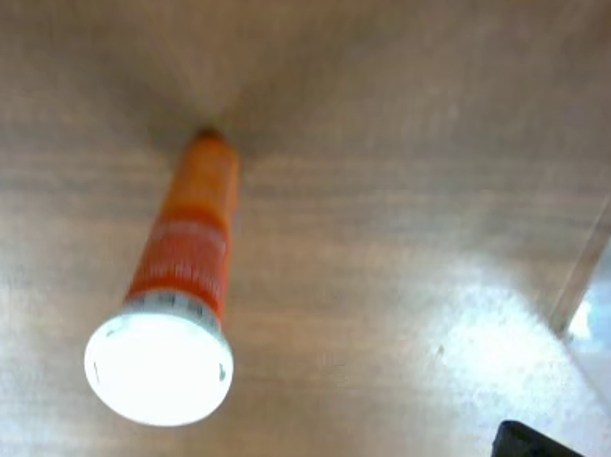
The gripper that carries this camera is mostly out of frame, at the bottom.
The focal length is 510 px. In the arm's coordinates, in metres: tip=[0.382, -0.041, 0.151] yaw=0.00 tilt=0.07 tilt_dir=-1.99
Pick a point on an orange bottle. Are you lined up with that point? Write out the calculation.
Orange bottle: at (159, 357)
Where the gripper would land: (259, 169)
Gap right in the image ≈ -0.021 m
Gap up in the image ≈ -0.001 m
Image right, in the arm's axes = (cos(yaw), sin(yaw)) = (cos(0.00), sin(0.00)) = (1.000, 0.000)
Image up, in the arm's axes = (-sin(yaw), cos(yaw)) = (0.000, 1.000)
Move = gap right × image right + gap up × image up = -0.021 × (1.000, 0.000) + (-0.001) × (0.000, 1.000) = (-0.021, -0.001) m
Target = tip + move = (0.382, -0.041) + (-0.021, -0.001) = (0.361, -0.042) m
Length of the move = √((-0.021)² + (-0.001)²) = 0.021 m
Lined up (within 0.02 m)? 0.021 ≥ 0.02, so no
